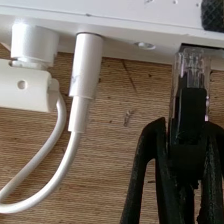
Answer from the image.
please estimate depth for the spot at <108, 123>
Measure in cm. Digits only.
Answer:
15
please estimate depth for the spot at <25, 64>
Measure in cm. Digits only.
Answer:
13
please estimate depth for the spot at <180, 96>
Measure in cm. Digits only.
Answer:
11
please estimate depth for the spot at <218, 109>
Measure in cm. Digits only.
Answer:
15
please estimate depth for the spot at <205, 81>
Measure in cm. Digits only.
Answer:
12
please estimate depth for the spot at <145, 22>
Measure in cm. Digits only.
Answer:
11
